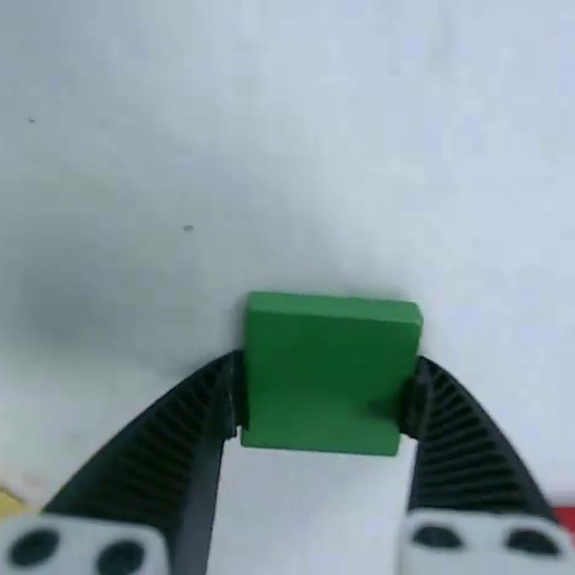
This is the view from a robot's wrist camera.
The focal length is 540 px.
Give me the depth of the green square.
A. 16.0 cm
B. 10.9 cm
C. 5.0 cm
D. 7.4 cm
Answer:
B
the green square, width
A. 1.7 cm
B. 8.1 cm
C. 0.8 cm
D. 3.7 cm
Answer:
D
